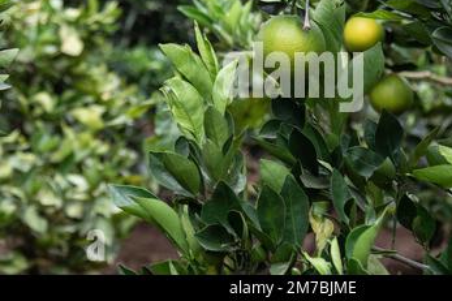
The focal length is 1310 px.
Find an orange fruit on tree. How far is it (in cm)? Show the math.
Location: (362, 34)
Endpoints: (344, 39), (382, 26)
Size in the image = √((382 − 344)² + (39 − 26)²) = 40 px
Physical size ≈ 4.5 cm
Depth = focal length × physical size / size in the image = 1310 × 4.5 / 40 = 147.4 cm
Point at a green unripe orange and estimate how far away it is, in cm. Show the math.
Location: (291, 37)
Endpoints: (261, 33), (324, 42)
Size in the image = √((324 − 261)² + (42 − 33)²) = 64 px
Physical size ≈ 6.4 cm
Depth = focal length × physical size / size in the image = 1310 × 6.4 / 64 = 131.0 cm
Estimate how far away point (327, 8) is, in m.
1.343
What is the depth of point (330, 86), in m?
1.319
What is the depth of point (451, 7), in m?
1.205
